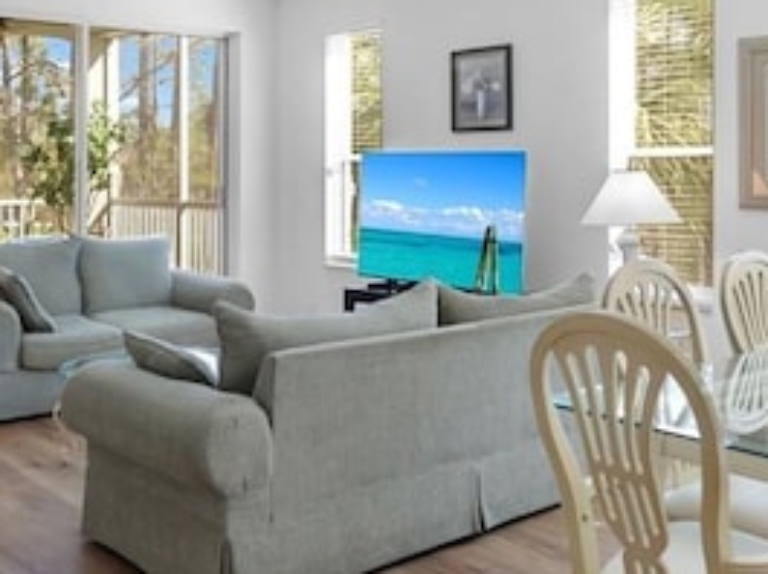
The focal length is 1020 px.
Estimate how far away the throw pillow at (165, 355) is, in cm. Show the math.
Opposite edges: (124, 347), (219, 369)
Physical size ≈ 31.5 cm
Size in the image = √((219 - 124)² + (369 - 347)²) = 98 px
Depth = focal length × physical size / size in the image = 1020 × 31.5 / 98 = 327.9 cm
